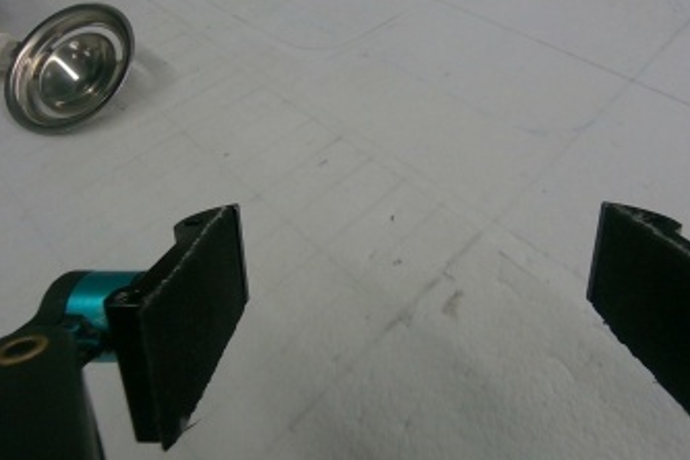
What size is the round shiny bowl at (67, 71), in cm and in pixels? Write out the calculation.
Actual size ≈ 7.3 cm
Opposite edges: (16, 120), (122, 14)
Apparent size = √((122 - 16)² + (120 - 14)²) = 150 px
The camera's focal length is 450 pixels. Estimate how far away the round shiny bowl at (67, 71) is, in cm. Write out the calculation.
Depth = focal length · actual size / apparent size = 450 · 7.3 / 150 = 21.9 cm
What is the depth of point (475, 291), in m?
0.159
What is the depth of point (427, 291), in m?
0.159
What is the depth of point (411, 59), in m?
0.246
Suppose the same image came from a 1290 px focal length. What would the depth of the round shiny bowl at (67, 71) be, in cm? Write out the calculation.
Depth = focal length · actual size / apparent size = 1290 · 7.3 / 150 = 62.8 cm
